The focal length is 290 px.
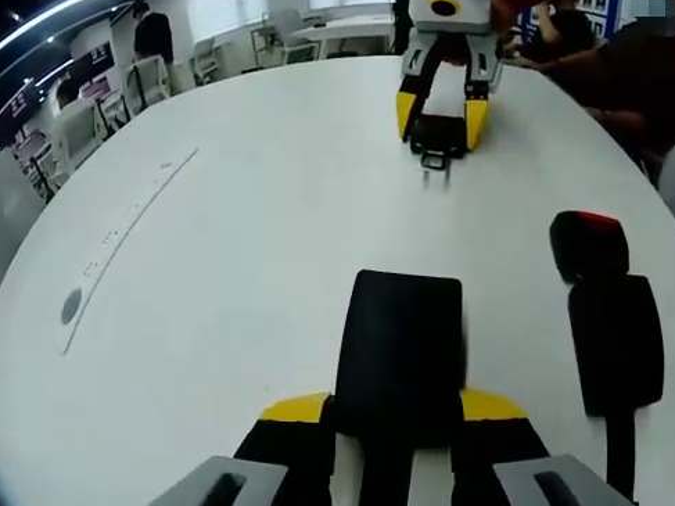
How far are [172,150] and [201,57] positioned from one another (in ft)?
11.87

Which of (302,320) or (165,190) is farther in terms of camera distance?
(165,190)

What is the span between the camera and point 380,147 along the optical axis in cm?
26.5

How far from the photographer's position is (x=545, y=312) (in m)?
0.13

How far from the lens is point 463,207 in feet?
0.64

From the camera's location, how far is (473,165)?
22.7 centimetres

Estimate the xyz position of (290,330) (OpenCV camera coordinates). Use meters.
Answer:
(-0.026, 0.042, 0.155)

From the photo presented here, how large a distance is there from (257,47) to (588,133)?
4.05m

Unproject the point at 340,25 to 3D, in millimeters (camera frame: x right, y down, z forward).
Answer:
(-49, -1371, 1394)

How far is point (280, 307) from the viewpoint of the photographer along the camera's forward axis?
0.17m

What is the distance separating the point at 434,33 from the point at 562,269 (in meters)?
0.25

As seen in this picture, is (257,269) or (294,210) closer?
(257,269)

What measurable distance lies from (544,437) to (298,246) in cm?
18.2

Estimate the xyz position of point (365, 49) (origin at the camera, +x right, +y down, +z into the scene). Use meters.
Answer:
(0.154, -1.630, 1.939)

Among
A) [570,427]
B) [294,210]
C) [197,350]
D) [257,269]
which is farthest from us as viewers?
[294,210]

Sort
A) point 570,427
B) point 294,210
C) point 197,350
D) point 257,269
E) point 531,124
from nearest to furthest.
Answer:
1. point 570,427
2. point 197,350
3. point 257,269
4. point 294,210
5. point 531,124

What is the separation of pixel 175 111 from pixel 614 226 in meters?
0.77

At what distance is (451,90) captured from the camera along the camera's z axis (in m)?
0.36

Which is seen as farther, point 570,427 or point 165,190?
point 165,190

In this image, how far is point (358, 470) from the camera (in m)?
0.10

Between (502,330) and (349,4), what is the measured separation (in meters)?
3.89

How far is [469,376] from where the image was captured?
0.12 metres

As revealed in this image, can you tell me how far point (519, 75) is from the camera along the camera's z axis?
1.369ft
